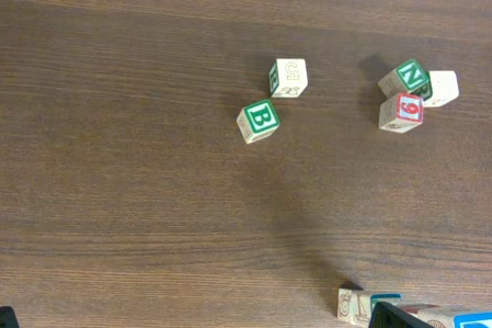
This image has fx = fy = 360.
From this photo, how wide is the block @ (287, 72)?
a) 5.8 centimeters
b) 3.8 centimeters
b
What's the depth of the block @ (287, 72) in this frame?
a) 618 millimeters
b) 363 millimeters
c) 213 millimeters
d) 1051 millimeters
b
